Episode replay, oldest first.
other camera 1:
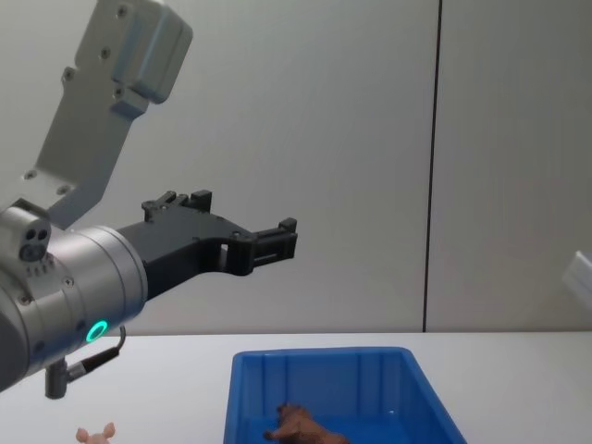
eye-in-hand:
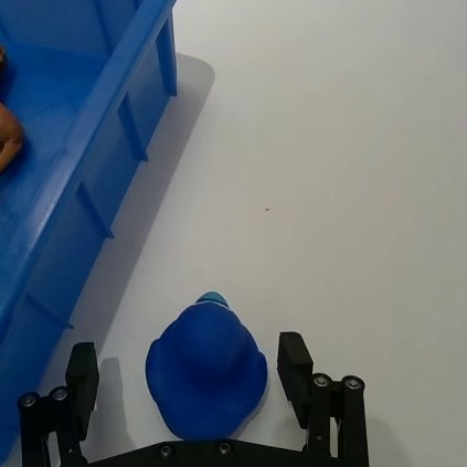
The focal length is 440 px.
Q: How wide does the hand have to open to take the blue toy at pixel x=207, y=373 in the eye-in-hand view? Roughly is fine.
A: About 4 centimetres.
